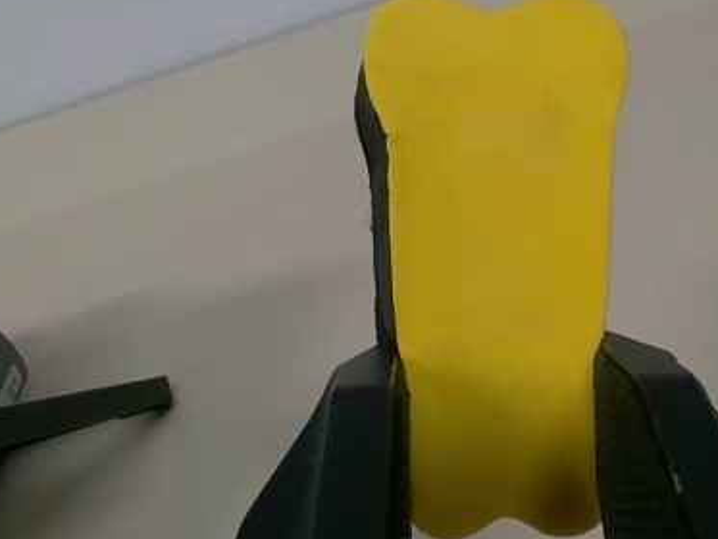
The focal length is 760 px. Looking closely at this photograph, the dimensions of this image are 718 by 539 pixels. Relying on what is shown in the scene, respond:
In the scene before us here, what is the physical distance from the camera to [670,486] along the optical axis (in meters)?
0.064

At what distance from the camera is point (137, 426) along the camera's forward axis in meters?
0.287

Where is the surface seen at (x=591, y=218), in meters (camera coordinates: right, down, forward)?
(0.028, -0.006, 0.090)

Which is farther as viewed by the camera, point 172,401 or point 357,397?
point 172,401

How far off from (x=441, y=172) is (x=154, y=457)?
0.216 meters

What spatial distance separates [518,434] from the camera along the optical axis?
3.47 inches

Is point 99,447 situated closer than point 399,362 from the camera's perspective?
No

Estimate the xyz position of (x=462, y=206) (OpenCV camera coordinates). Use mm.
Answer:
(12, -7, 89)

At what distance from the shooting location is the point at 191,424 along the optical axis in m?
0.278

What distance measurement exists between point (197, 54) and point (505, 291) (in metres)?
0.503

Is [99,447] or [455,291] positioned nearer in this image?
[455,291]

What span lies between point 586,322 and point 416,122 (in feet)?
0.102

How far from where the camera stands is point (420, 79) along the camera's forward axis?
0.090m

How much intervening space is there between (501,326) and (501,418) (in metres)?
0.011

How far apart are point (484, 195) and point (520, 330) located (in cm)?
1.6

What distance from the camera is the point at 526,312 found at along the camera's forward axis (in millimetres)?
88

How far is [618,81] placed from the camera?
0.304 ft

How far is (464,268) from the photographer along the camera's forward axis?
0.088 m

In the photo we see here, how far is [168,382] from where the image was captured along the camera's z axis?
29.6 cm

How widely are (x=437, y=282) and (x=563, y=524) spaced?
0.034 metres

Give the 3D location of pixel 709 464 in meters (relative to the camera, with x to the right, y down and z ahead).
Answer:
(0.031, 0.017, 0.065)
